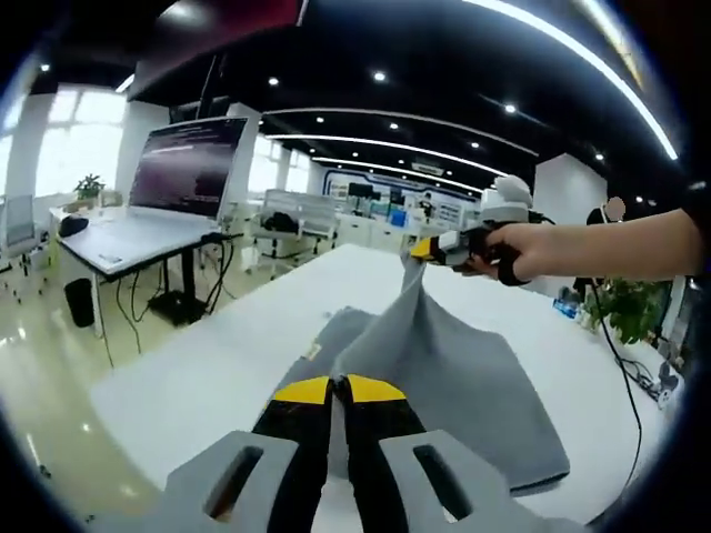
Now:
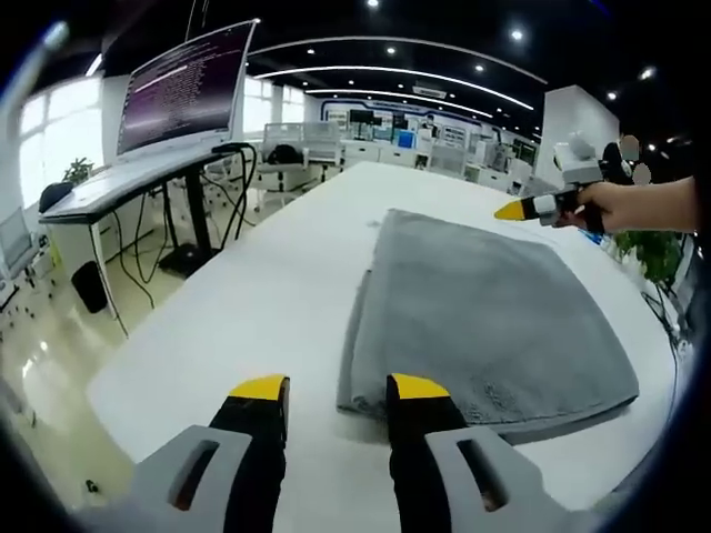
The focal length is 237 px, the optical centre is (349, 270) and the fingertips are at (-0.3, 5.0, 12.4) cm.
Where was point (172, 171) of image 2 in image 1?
[170, 252]
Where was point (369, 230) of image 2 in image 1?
[321, 320]
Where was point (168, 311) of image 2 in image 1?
[157, 359]
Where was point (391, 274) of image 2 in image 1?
[320, 362]
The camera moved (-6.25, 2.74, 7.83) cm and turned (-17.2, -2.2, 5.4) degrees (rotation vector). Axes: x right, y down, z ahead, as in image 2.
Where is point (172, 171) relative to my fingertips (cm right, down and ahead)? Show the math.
Same point in image 1: (170, 252)
Lens distortion: too large to triangulate
Depth: about 19.6 cm
Right of the camera: about -20.2 cm
Down from the camera: about -11.3 cm
From the fingertips = (right, down, depth) - fingertips = (-20.2, -11.3, 19.6) - (-0.3, 5.0, 12.4) = (-19.9, -16.3, 7.2) cm
If I closed now, would that point be between the fingertips? no
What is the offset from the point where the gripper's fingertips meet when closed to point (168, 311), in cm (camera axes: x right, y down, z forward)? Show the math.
Same point in image 1: (157, 359)
Lens distortion: too large to triangulate
Depth: about 16.8 cm
Right of the camera: about -16.7 cm
Down from the camera: about 3.8 cm
From the fingertips = (right, down, depth) - fingertips = (-16.7, 3.8, 16.8) - (-0.3, 5.0, 12.4) = (-16.4, -1.2, 4.4) cm
If I closed now, would that point be between the fingertips? no
